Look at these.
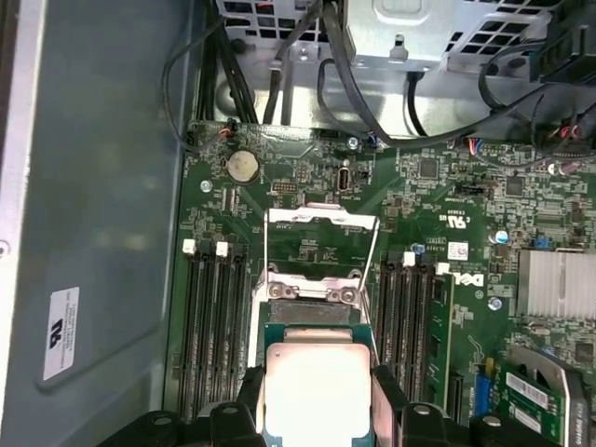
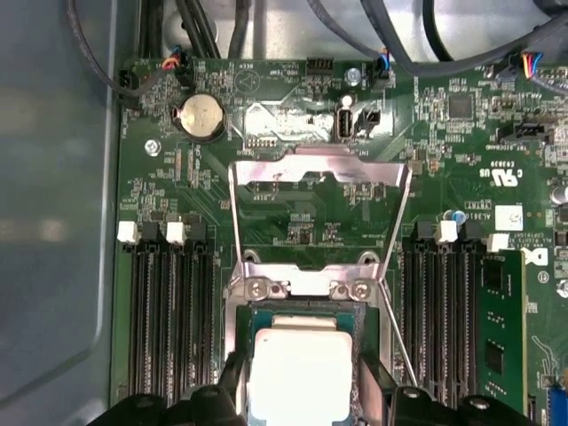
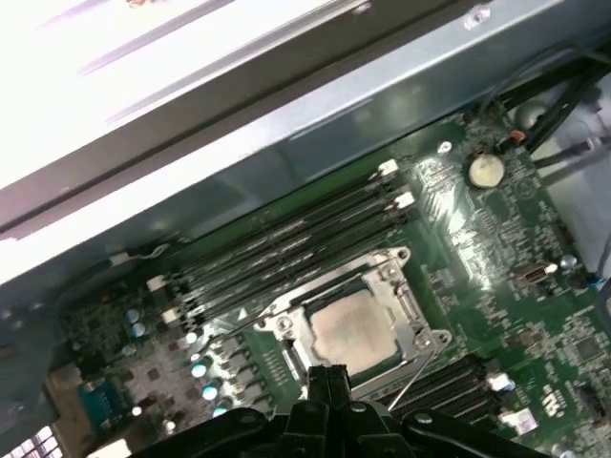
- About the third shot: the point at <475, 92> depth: 20.7 centimeters
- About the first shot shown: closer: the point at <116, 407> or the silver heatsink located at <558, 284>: the point at <116, 407>
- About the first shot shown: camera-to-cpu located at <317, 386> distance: 14.5 centimeters
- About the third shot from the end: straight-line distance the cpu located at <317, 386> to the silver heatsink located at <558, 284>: 18.1 centimeters
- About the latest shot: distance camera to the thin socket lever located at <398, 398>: 22.4 centimeters
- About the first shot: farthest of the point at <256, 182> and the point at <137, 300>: the point at <256, 182>
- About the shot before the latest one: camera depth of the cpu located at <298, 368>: 14.7 centimeters
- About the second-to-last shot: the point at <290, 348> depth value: 14.8 centimeters
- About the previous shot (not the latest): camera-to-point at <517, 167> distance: 16.6 centimeters
